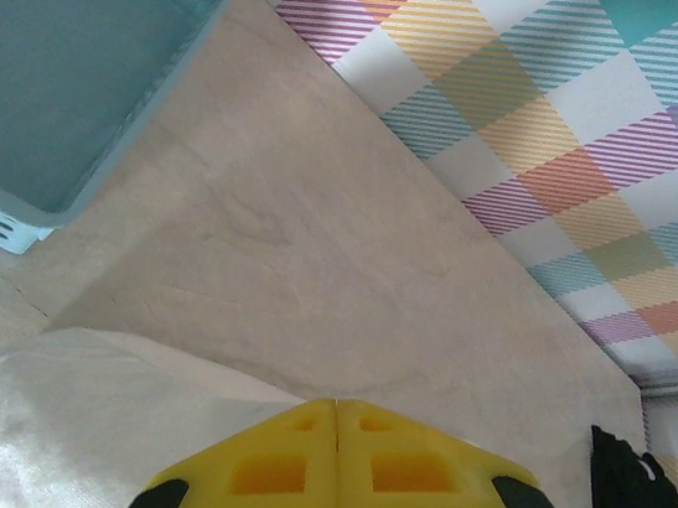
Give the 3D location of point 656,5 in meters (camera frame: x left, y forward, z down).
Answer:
(-0.287, 0.433, -0.225)

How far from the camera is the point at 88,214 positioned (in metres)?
0.320

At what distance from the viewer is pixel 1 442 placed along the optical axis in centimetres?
25.5

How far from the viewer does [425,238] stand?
22.95 inches

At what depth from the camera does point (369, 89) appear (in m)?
0.573

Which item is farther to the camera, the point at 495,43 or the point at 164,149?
the point at 495,43

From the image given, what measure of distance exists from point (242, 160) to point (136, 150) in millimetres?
94

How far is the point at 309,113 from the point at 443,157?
0.678 ft

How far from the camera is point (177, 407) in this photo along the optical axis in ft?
1.064

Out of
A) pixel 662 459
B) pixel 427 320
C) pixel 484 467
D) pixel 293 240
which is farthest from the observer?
pixel 662 459

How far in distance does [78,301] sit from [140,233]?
0.211ft

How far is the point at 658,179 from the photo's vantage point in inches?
22.73

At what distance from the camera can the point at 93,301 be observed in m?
0.307

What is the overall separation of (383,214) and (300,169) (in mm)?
117

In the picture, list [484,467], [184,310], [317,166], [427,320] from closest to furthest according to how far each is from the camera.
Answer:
[484,467], [184,310], [317,166], [427,320]

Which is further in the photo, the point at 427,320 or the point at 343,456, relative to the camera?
the point at 427,320

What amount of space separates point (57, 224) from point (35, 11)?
201 mm

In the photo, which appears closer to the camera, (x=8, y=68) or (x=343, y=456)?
(x=343, y=456)

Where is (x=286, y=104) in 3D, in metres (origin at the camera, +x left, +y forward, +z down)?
(0.052, 0.486, -0.150)

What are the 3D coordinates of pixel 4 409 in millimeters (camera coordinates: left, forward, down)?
(181, 260, 84)

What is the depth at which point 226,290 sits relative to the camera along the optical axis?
0.376 meters

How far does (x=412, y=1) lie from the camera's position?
481mm

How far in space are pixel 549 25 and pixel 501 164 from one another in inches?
7.19
